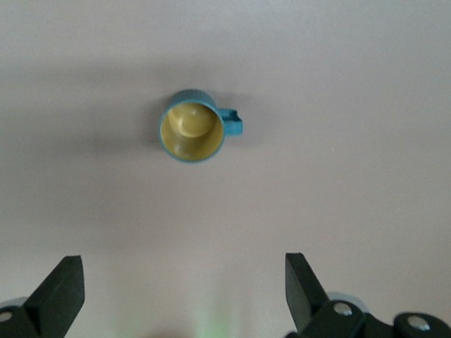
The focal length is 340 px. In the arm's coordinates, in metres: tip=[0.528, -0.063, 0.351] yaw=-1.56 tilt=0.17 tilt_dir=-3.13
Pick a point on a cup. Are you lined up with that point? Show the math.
Cup: at (192, 126)
Spot straight below the gripper: (196, 108)
Gap right in the picture ≈ -0.007 m
Gap up in the picture ≈ -0.027 m
Picture right, in the arm's axes = (cos(yaw), sin(yaw)) = (cos(-1.56), sin(-1.56)) = (0.011, -1.000)
Picture up, in the arm's axes = (-sin(yaw), cos(yaw)) = (1.000, 0.011)
Move = gap right × picture right + gap up × picture up = -0.007 × (0.011, -1.000) + (-0.027) × (1.000, 0.011) = (-0.027, 0.007) m
Target = tip + move = (0.528, -0.063) + (-0.027, 0.007) = (0.501, -0.056) m
Distance to move = √((-0.027)² + 0.007²) = 0.028 m
Lined up (within 0.02 m)? 0.028 ≥ 0.02, so no
